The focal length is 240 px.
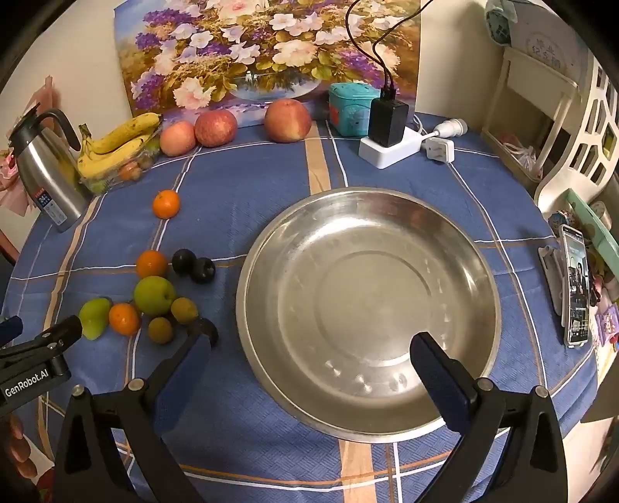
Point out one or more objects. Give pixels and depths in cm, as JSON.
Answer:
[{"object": "teal tin", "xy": [351, 105], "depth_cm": 30.1}, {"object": "empty steel dish", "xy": [368, 306], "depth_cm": 20.4}]

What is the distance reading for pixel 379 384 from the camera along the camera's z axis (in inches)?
6.57

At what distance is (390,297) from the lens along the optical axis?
0.680 ft

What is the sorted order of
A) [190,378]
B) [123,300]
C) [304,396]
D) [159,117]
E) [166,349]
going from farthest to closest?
[159,117] > [123,300] > [166,349] > [304,396] > [190,378]

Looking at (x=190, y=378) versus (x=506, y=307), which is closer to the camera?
(x=190, y=378)

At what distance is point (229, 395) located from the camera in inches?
6.47

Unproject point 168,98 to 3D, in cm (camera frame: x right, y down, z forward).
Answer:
(-27.2, -32.5, 31.3)

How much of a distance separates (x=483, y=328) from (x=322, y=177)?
24.9 centimetres

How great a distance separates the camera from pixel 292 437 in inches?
5.72

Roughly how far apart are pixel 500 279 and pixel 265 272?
260 mm

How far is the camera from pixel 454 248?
21.0 cm

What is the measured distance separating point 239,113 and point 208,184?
0.19 m

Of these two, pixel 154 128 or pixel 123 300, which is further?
pixel 154 128

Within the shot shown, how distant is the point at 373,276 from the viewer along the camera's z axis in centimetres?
21.9

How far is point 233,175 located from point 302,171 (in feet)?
0.32

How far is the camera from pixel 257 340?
0.16 meters

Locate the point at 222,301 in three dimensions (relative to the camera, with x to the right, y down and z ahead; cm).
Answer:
(-8.0, 3.3, 20.8)

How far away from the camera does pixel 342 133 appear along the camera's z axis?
35.0cm
